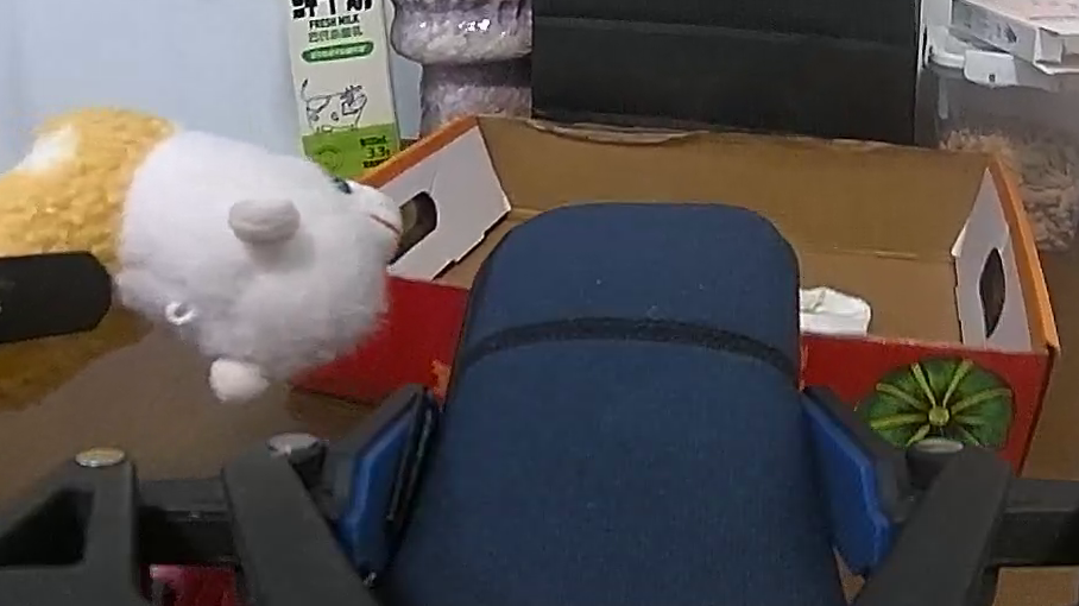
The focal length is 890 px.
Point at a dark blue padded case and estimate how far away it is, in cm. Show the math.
Location: (626, 406)
Edge pixels: (441, 424), (810, 428)
Apparent span = sqrt((810 - 441)^2 + (428 - 424)^2) = 369 px
Actual span: about 5.2 cm
Distance = focal length * actual span / apparent span = 890 * 5.2 / 369 = 12.5 cm
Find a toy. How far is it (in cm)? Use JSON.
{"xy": [234, 276], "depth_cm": 17.6}
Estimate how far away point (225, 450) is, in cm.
35.0
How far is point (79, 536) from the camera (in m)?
0.07
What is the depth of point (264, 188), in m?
0.18
